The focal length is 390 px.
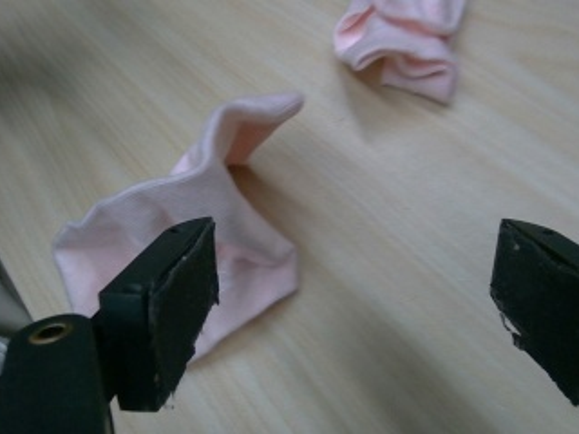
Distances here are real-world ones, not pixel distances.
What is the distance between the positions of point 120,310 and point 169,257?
1.4cm

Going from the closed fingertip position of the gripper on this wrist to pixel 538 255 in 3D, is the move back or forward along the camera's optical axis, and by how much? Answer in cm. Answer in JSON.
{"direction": "back", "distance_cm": 3.6}

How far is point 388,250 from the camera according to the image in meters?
0.156

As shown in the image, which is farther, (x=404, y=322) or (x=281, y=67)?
(x=281, y=67)

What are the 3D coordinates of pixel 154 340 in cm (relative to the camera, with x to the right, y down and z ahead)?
(-2.2, 2.0, 6.6)

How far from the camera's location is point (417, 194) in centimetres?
16.2

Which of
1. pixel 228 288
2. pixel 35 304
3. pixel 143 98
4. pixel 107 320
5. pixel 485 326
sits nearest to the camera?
pixel 107 320

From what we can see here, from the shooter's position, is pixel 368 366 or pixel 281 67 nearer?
pixel 368 366

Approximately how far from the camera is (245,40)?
0.729 feet

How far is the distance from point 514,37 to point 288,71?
0.369 feet

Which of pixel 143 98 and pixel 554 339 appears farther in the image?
pixel 143 98

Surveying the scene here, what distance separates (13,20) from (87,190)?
167 millimetres

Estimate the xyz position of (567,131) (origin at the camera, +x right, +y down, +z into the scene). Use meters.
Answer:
(0.117, -0.036, 0.156)

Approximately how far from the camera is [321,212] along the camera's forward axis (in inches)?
6.66

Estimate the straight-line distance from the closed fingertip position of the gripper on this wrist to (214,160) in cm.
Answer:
5.1

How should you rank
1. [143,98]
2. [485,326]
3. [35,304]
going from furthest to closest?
1. [143,98]
2. [35,304]
3. [485,326]

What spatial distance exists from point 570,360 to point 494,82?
14.6cm

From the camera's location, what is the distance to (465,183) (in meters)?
0.159

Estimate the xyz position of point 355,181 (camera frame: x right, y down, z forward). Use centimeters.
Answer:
(2.9, -1.5, 17.1)

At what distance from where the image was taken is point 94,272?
0.541 feet

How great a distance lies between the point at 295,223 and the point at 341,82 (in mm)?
77

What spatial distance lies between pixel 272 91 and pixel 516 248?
0.152 meters

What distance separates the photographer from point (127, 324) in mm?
66

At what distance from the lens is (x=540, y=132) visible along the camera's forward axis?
0.159 m

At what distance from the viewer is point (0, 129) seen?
24.1 cm

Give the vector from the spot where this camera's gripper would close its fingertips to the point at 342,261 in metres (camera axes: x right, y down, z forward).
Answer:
(0.004, 0.012, 0.047)

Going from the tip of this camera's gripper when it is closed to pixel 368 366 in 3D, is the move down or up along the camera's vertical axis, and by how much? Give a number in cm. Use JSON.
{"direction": "down", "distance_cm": 4.8}
